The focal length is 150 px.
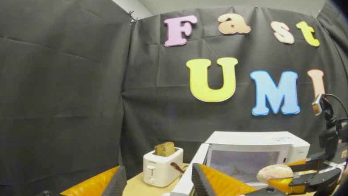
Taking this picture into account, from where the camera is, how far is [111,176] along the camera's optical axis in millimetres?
108

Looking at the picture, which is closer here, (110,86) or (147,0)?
(110,86)

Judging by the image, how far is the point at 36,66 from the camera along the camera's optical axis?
0.471 metres

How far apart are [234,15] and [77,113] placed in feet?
4.825

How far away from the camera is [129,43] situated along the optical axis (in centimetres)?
120.0

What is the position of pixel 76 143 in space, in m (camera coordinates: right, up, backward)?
(-0.559, -0.299, -0.653)

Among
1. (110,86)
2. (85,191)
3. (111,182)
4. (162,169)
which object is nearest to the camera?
(85,191)

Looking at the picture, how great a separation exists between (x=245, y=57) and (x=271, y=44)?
10.72 inches

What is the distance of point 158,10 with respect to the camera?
99.09 inches

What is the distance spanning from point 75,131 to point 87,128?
8.4 cm

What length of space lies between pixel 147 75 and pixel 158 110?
317 mm

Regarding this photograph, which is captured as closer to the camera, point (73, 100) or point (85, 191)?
point (85, 191)

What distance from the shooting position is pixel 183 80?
99.3cm

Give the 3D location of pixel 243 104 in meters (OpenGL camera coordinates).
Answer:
(0.442, -0.045, -0.846)

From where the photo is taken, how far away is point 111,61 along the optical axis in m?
0.984

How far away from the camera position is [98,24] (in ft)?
2.847

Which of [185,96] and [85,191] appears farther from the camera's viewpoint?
[185,96]

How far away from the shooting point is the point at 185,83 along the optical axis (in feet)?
3.221

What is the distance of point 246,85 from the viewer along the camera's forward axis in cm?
85.7

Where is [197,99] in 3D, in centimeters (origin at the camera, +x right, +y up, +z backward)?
(15.2, -0.9, -93.7)

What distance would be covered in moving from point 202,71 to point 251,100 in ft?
1.289

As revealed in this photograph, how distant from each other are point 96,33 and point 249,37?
3.777 ft

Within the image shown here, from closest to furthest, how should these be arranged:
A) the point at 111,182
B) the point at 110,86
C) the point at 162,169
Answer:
the point at 111,182
the point at 162,169
the point at 110,86
